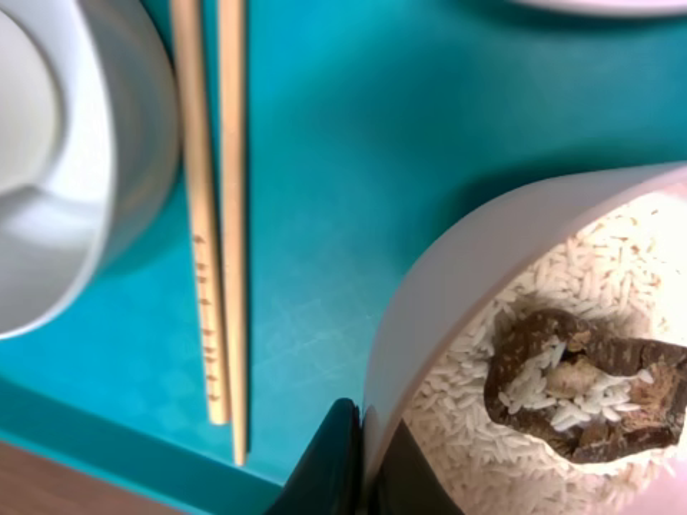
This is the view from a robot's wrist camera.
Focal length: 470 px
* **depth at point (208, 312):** 0.161 meters
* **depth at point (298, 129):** 0.138 meters
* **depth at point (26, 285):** 0.138 meters
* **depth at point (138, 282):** 0.168 meters
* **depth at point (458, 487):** 0.127 meters
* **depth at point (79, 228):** 0.160 meters
